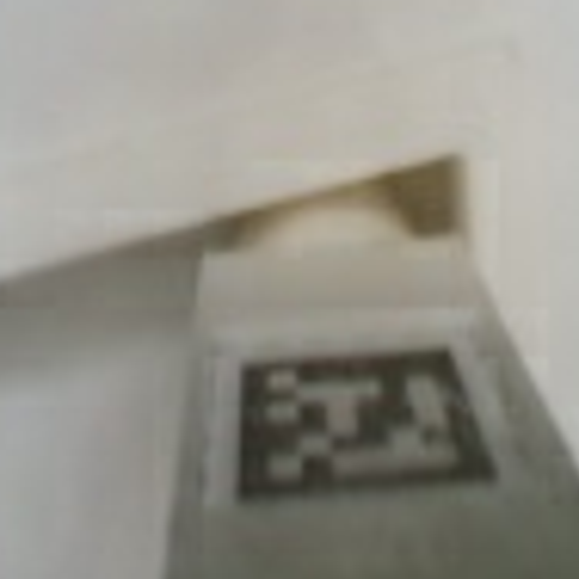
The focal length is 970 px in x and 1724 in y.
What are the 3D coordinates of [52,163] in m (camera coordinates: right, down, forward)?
(-0.028, -0.008, 0.114)

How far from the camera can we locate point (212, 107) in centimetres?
11.2

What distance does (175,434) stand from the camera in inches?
5.74

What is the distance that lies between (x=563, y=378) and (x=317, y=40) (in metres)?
0.04

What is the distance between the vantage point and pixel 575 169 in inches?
4.41

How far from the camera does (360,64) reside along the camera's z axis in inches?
4.37

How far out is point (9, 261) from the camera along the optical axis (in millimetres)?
116

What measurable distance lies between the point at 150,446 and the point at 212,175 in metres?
0.04

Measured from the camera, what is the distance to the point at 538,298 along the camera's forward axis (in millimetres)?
115

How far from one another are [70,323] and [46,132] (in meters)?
0.03

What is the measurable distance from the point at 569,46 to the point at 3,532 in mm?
92

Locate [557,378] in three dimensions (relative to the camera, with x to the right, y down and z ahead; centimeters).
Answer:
(3.2, 0.6, 11.6)

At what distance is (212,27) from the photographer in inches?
4.37

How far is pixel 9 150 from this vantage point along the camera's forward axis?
4.49 inches

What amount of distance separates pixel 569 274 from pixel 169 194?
47 millimetres

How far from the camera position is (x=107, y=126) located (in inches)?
4.45

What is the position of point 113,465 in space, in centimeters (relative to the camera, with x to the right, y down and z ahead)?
(-2.6, 1.5, 14.7)
